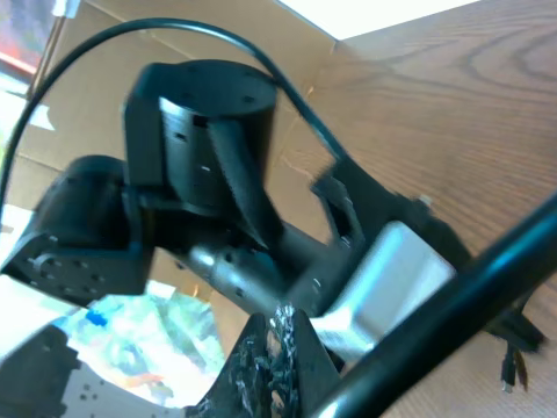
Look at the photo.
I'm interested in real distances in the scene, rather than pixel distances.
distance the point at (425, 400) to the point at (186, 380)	0.971 m.
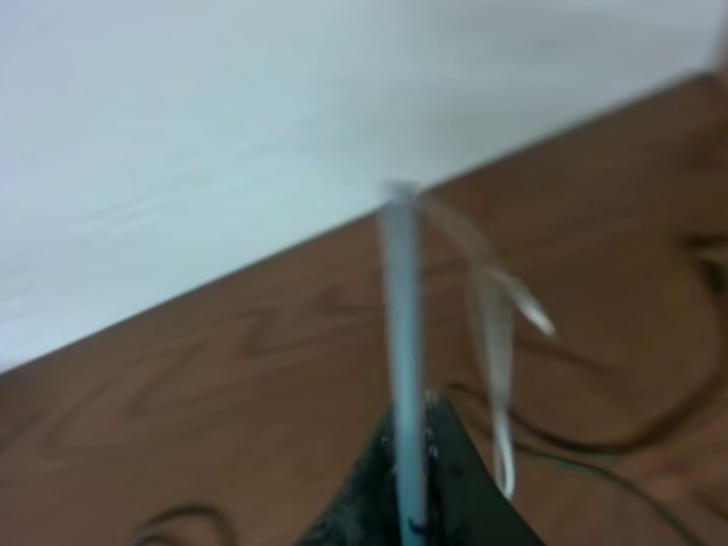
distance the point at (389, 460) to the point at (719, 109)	0.582 m.
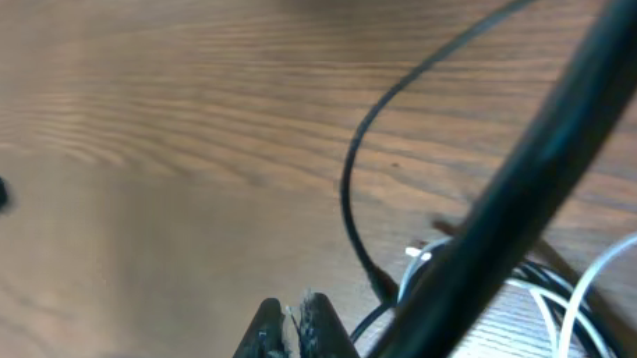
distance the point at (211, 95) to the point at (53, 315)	0.361 m.
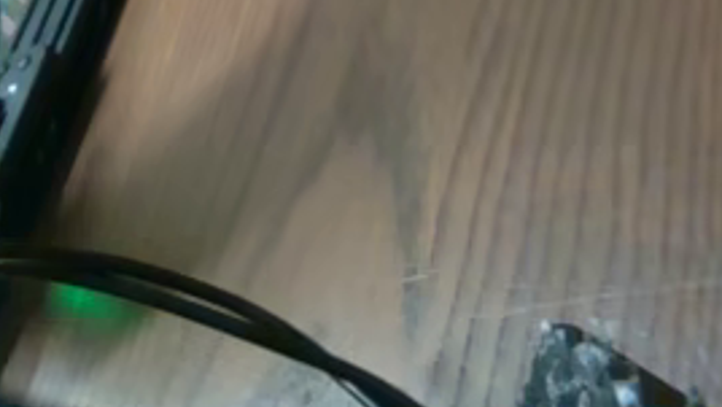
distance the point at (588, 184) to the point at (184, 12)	0.220 m.
